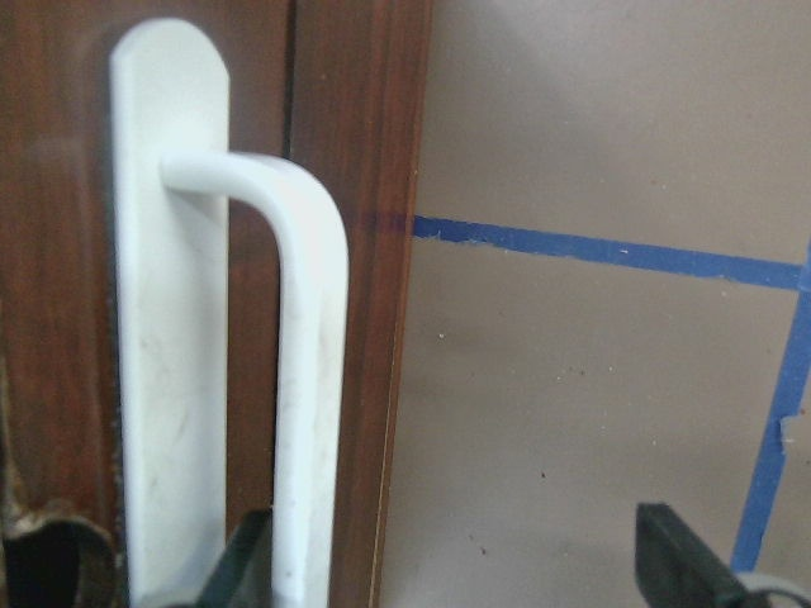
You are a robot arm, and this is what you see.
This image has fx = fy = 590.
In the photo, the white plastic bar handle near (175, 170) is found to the left of the gripper.
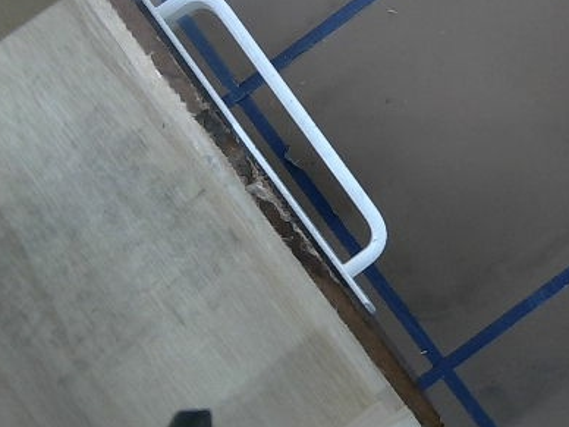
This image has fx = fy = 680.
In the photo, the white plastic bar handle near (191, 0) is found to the left of the gripper.
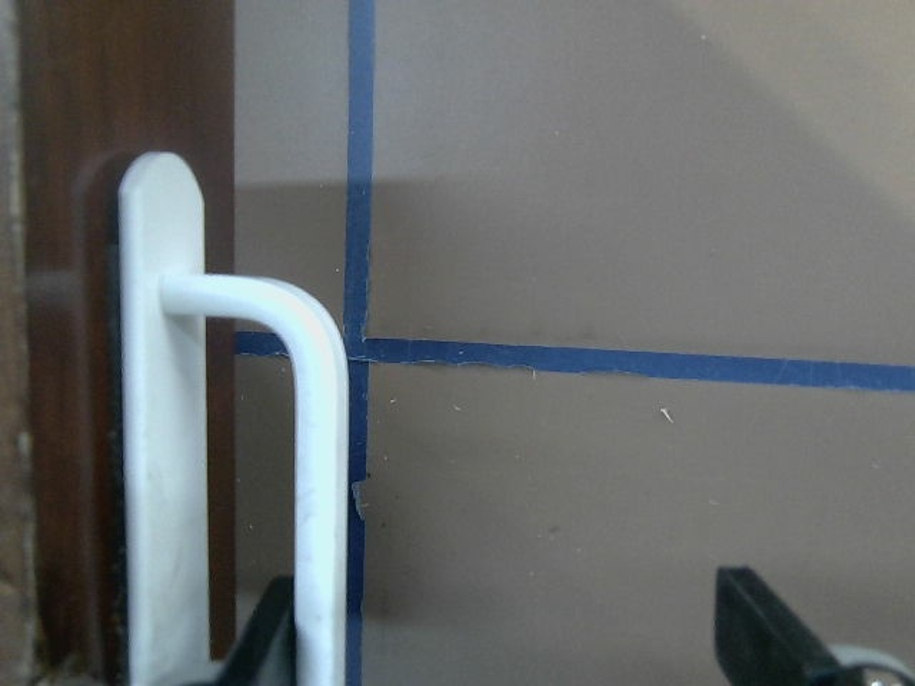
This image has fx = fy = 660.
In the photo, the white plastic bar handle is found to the left of the gripper.
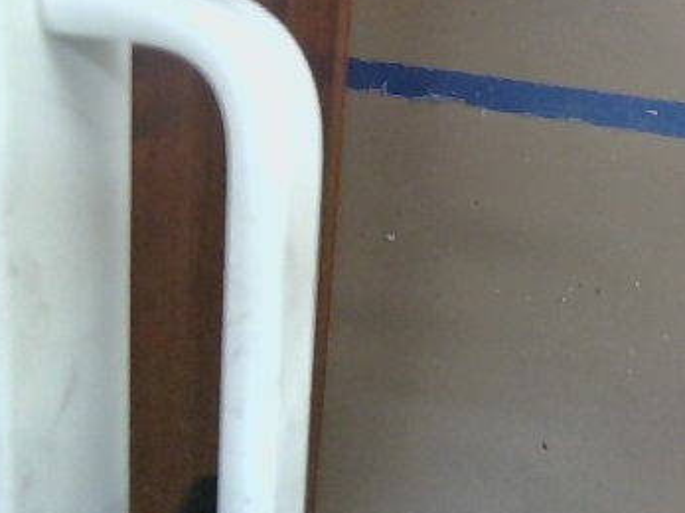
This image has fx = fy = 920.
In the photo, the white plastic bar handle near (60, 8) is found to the left of the gripper.
